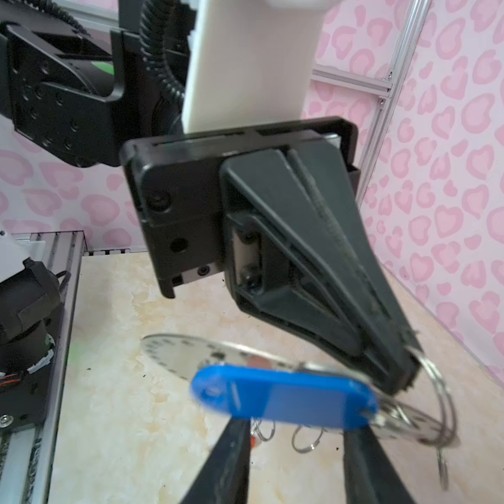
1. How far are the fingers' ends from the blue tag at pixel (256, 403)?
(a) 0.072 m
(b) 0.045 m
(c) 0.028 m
c
